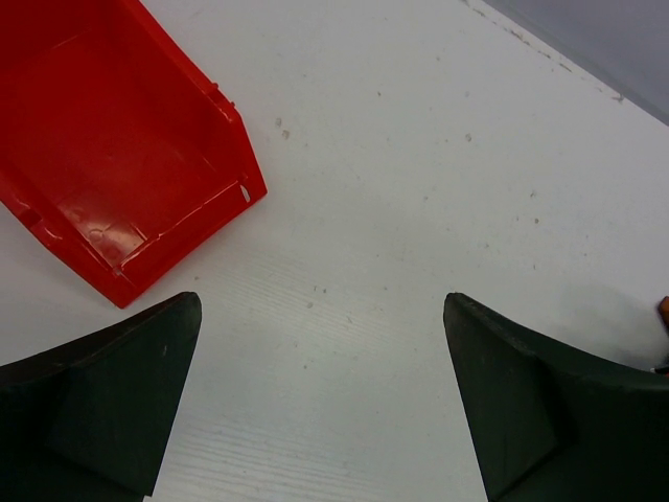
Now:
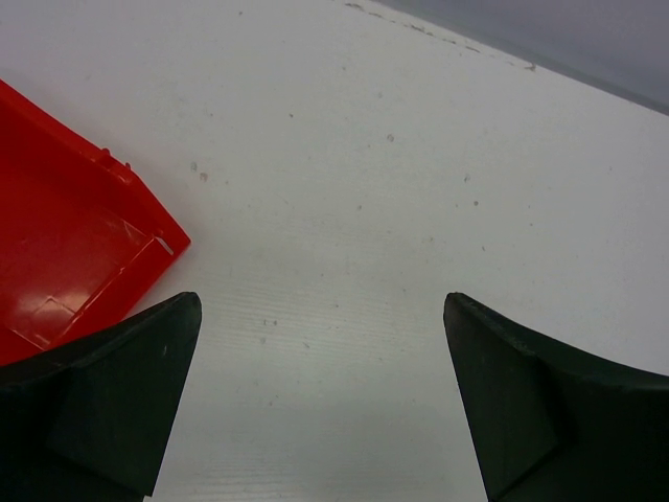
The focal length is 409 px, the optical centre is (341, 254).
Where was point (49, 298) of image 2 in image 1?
[125, 219]
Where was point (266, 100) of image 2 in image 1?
[358, 74]
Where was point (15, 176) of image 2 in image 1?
[114, 93]
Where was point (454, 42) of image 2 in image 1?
[548, 56]
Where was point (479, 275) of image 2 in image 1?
[524, 292]
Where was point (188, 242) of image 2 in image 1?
[265, 192]
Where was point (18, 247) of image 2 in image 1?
[105, 162]
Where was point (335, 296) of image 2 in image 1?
[385, 279]
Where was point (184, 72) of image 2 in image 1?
[287, 28]
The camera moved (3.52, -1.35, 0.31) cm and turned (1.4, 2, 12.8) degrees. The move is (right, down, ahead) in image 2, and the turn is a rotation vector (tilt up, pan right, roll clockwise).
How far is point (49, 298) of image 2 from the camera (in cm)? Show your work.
Same point in image 1: (125, 219)
Lens distortion: small
Corrected for the turn = (125, 219) rotated by (-1.4, -2, -12.8) degrees = (105, 280)
Parallax in x = 105 - 49 = 56 px
Pixels from centre = 105 - 341 = -236 px
Depth = (focal length * move right - pixels from centre * move ahead) / parallax = (409 * 3.52 - (-236) * 0.31) / 56 = (1439.68 - (-73.16)) / 56 = 1512.84 / 56 = 27.0 cm
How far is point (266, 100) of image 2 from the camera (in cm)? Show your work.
Same point in image 1: (358, 74)
Lens distortion: small
Corrected for the turn = (358, 74) rotated by (-1.4, -2, -12.8) degrees = (305, 88)
Parallax in x = 305 - 266 = 39 px
Pixels from centre = 305 - 341 = -36 px
Depth = (focal length * move right - pixels from centre * move ahead) / parallax = (409 * 3.52 - (-36) * 0.31) / 39 = (1439.68 - (-11.16)) / 39 = 1450.84 / 39 = 37.2 cm
